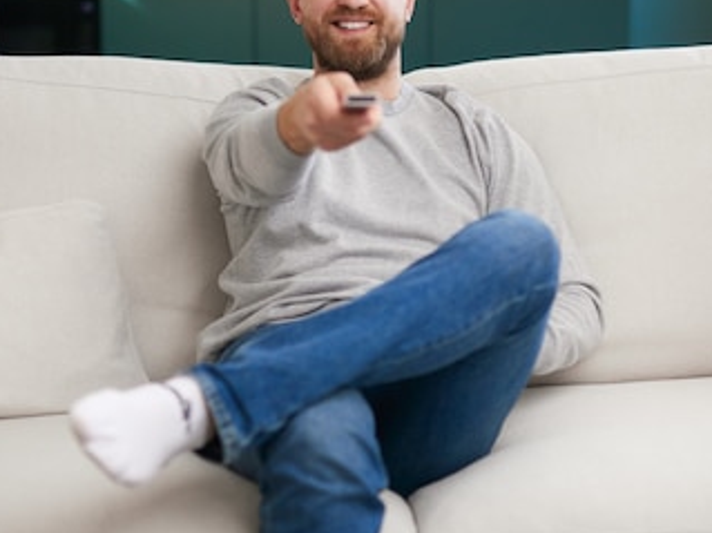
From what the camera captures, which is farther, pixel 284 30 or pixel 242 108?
pixel 284 30

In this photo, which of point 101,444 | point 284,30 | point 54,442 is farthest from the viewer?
point 284,30

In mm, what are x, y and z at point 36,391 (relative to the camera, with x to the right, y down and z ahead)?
(-411, 161, 2241)

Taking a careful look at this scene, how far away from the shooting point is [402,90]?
2.44 m

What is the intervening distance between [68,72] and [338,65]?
1.30 feet

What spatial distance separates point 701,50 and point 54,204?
99 cm

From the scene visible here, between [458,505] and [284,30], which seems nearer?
[458,505]

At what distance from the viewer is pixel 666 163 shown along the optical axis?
2.53 metres

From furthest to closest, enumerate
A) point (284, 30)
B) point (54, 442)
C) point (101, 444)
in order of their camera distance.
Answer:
1. point (284, 30)
2. point (54, 442)
3. point (101, 444)

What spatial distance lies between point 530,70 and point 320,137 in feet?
2.25

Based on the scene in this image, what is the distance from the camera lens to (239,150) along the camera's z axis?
216 cm

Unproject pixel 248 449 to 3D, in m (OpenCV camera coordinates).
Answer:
(-0.12, 0.20, 1.94)

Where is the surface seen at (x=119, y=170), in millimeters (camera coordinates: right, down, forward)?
(-330, -134, 2420)

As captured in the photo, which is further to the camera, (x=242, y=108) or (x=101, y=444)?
(x=242, y=108)

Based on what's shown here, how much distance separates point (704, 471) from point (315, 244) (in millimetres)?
558

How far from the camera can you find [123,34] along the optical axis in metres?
5.73

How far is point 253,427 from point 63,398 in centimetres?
50

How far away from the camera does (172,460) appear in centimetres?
197

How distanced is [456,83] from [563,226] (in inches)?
12.3

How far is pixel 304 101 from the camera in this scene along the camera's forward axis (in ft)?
6.49

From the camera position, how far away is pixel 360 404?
75.5 inches

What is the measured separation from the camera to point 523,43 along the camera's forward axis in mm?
4747

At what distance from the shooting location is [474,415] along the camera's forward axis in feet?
6.73
